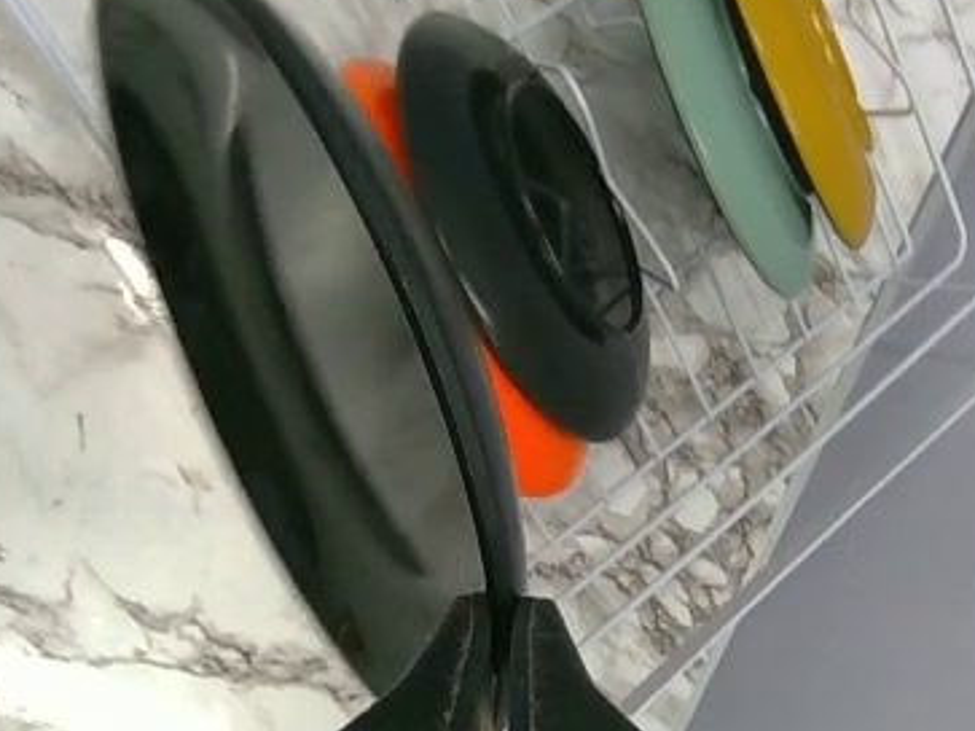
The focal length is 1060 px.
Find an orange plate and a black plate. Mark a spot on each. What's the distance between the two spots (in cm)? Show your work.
Orange plate: at (546, 455), depth ~ 32.9 cm
Black plate: at (517, 194), depth ~ 30.0 cm
Gap across the image ~ 7.4 cm
Depth gap = 32.9 - 30.0 = 2.9 cm
Total distance = sqrt(gap across the image**2 + depth gap**2) = sqrt(7.4**2 + 2.9**2) = 7.9 cm
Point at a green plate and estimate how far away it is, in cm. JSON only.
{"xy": [694, 44], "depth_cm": 32.2}
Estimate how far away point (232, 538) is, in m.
0.39
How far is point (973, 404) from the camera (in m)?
0.50
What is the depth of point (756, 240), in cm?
34.0
